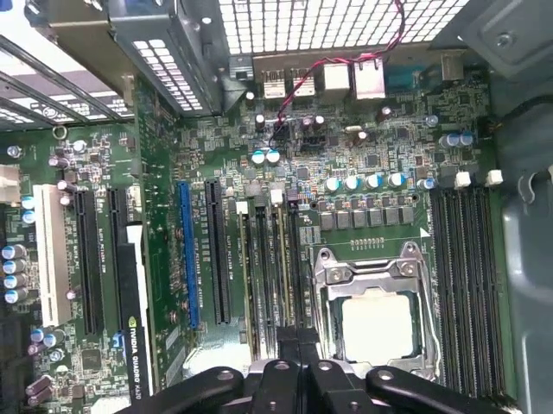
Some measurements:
Is distance camera to the green main board at <371, 163> smaller than 40 centimeters?
yes
Can you measure the green main board at <371, 163> to point <181, 398>? Reply in plain English.
About 18 centimeters, straight-line.
In terms of distance from the camera, by what margin does point <281, 166> exceed point <35, 76>? Reply in plain English.
Approximately 7 centimeters.
what's the real distance point <281, 166> to point <454, 34>
Reply in plain English.
The distance is about 12 centimeters.
How far is point <77, 360> to point <35, 76>? Reply in plain English.
~17 centimeters
